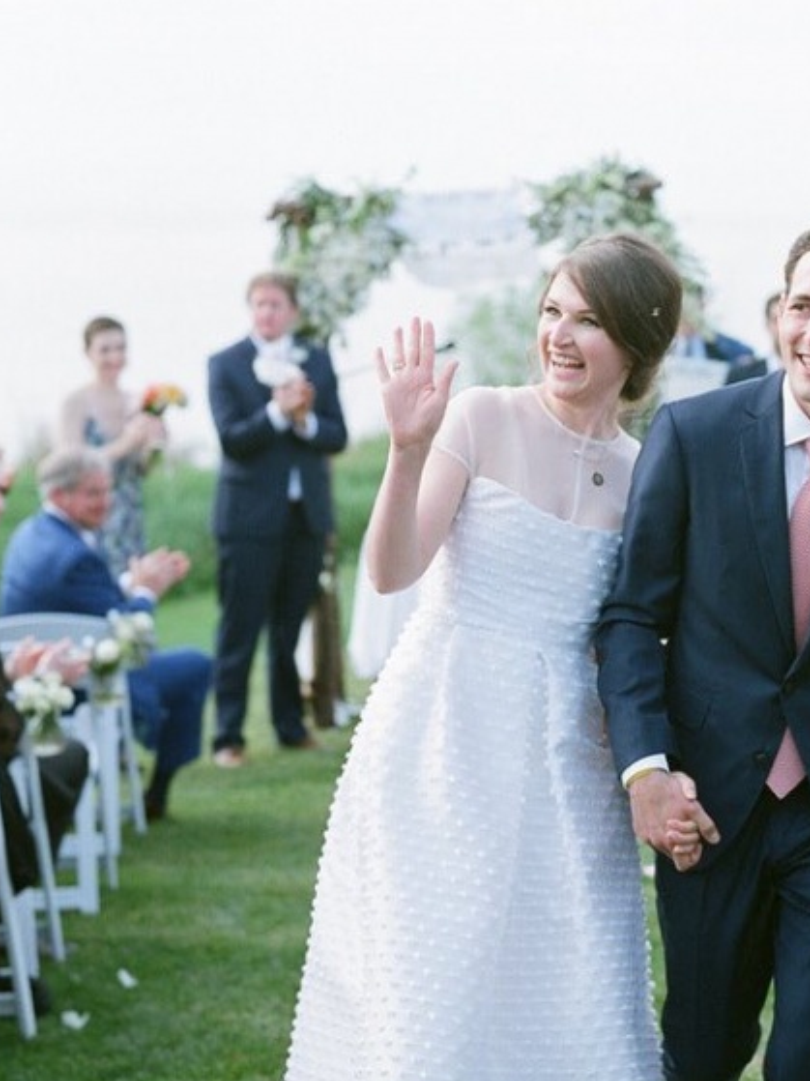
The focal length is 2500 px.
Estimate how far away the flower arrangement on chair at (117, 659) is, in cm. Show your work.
Edge pixels: (145, 611), (91, 694)
Actual span ≈ 38.1 cm
Apparent span = √((145 - 91)² + (694 - 611)²) = 99 px
Depth = focal length × actual span / apparent span = 2500 × 38.1 / 99 = 962.1 cm
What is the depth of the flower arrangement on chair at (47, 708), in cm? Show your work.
Edge pixels: (44, 669), (44, 756)
Actual span ≈ 29.1 cm
Apparent span = 756 - 669 = 87 px
Depth = focal length × actual span / apparent span = 2500 × 29.1 / 87 = 836.2 cm
